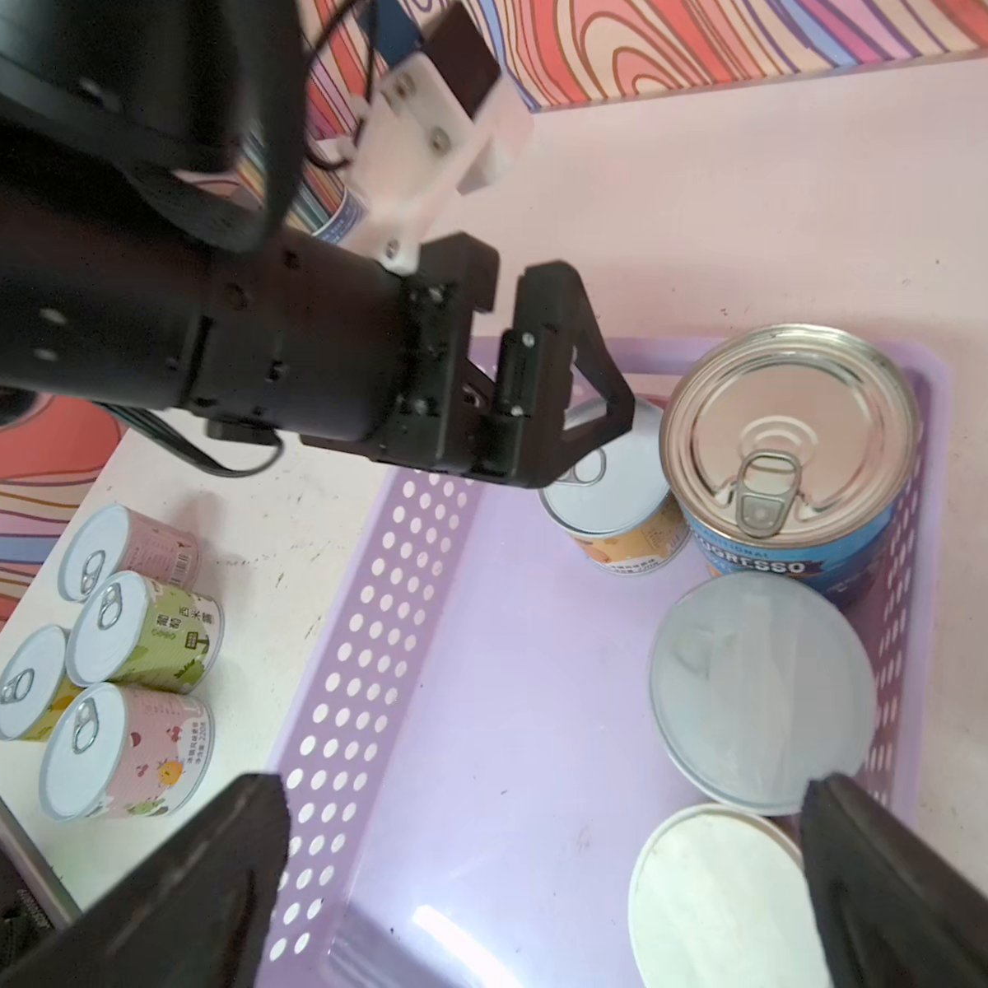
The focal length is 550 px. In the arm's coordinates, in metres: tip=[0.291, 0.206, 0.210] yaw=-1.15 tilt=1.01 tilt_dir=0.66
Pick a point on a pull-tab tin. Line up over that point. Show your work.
Pull-tab tin: pixel (610, 505)
Spot straight below the gripper: (680, 816)
Error right in the image: about -0.022 m
Error up in the image: about 0.126 m
Image right, in the arm's axes = (cos(yaw), sin(yaw)) = (cos(-1.15), sin(-1.15)) = (0.408, -0.913)
Image up, in the arm's axes = (-sin(yaw), cos(yaw)) = (0.913, 0.408)
Move = error right * image right + error up * image up = -0.022 * (0.408, -0.913) + 0.126 * (0.913, 0.408) = (0.106, 0.071) m
Target = tip + move = (0.291, 0.206) + (0.106, 0.071) = (0.397, 0.277) m
Distance to move = sqrt(0.106^2 + 0.071^2) = 0.128 m
Already lined up (within 0.02 m)? 0.128 >= 0.02, so no
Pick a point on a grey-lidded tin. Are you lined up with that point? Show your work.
Grey-lidded tin: pixel (761, 694)
Spot straight below the gripper: (680, 816)
Error right in the image: about 0.034 m
Error up in the image: about 0.035 m
Image right, in the arm's axes = (cos(yaw), sin(yaw)) = (cos(-1.15), sin(-1.15)) = (0.408, -0.913)
Image up, in the arm's axes = (-sin(yaw), cos(yaw)) = (0.913, 0.408)
Move = error right * image right + error up * image up = 0.034 * (0.408, -0.913) + 0.035 * (0.913, 0.408) = (0.046, -0.017) m
Target = tip + move = (0.291, 0.206) + (0.046, -0.017) = (0.337, 0.189) m
Distance to move = sqrt(0.046^2 + (-0.017)^2) = 0.049 m
Lined up (within 0.02 m)? 0.049 >= 0.02, so no
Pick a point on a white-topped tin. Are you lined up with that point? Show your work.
White-topped tin: pixel (716, 890)
Spot straight below the gripper: (680, 816)
Error right in the image: about 0.011 m
Error up in the image: about -0.020 m
Image right, in the arm's axes = (cos(yaw), sin(yaw)) = (cos(-1.15), sin(-1.15)) = (0.408, -0.913)
Image up, in the arm's axes = (-sin(yaw), cos(yaw)) = (0.913, 0.408)
Move = error right * image right + error up * image up = 0.011 * (0.408, -0.913) + (-0.020) * (0.913, 0.408) = (-0.014, -0.018) m
Target = tip + move = (0.291, 0.206) + (-0.014, -0.018) = (0.277, 0.188) m
Distance to move = sqrt((-0.014)^2 + (-0.018)^2) = 0.023 m
Lined up (within 0.02 m)? 0.023 >= 0.02, so no
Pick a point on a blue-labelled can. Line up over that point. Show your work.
Blue-labelled can: pixel (789, 444)
Spot straight below the gripper: (680, 816)
Error right in the image: about 0.057 m
Error up in the image: about 0.111 m
Image right, in the arm's axes = (cos(yaw), sin(yaw)) = (cos(-1.15), sin(-1.15)) = (0.408, -0.913)
Image up, in the arm's axes = (-sin(yaw), cos(yaw)) = (0.913, 0.408)
Move = error right * image right + error up * image up = 0.057 * (0.408, -0.913) + 0.111 * (0.913, 0.408) = (0.125, -0.007) m
Target = tip + move = (0.291, 0.206) + (0.125, -0.007) = (0.416, 0.199) m
Distance to move = sqrt(0.125^2 + (-0.007)^2) = 0.125 m
Already lined up (within 0.02 m)? 0.125 >= 0.02, so no
